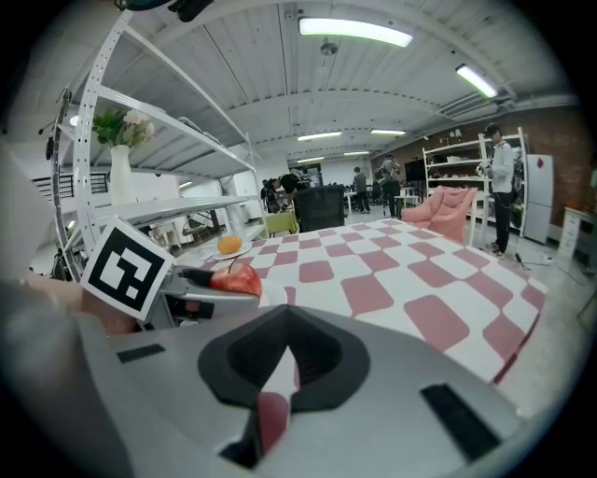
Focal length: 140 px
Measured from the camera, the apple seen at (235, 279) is 17.7cm away.
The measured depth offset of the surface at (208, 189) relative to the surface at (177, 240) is 66.8cm.
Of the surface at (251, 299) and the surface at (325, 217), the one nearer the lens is the surface at (251, 299).
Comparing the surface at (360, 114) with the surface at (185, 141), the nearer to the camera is the surface at (185, 141).
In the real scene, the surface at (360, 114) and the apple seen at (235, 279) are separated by 438.9cm, point to point.
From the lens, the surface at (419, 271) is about 20.6cm away.
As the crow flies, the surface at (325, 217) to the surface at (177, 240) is 419.4cm.
